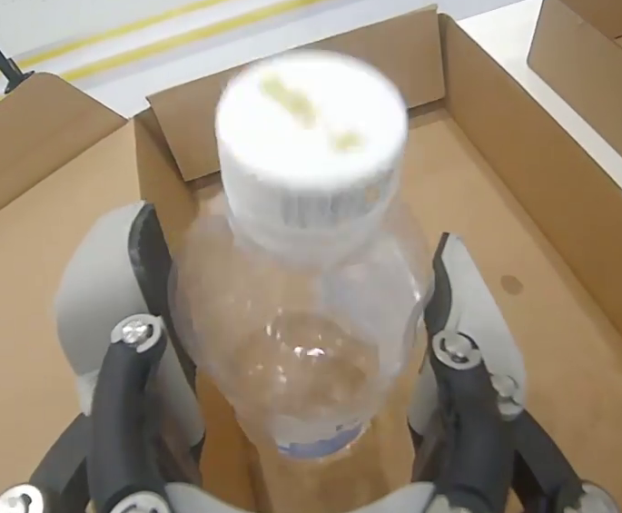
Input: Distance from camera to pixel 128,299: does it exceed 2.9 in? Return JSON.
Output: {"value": true}
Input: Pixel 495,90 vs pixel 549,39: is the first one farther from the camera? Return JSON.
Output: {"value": false}
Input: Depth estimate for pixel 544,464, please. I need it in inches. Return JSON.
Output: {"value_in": 3.2}
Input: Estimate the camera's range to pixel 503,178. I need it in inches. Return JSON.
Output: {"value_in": 11.1}
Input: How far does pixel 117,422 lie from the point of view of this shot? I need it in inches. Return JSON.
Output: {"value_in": 3.0}
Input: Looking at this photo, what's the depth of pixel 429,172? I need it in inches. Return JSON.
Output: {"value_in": 11.7}
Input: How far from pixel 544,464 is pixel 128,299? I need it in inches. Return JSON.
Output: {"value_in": 3.6}
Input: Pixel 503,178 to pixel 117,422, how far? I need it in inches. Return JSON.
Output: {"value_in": 10.7}
